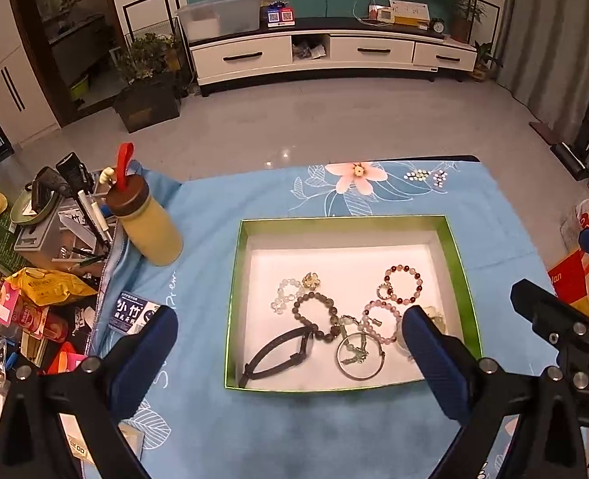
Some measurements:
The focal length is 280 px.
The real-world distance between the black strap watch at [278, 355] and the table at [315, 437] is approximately 0.115 m.
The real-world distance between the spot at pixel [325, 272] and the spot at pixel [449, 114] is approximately 1.620 m.
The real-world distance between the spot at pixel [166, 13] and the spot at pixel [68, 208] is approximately 1.715 m.
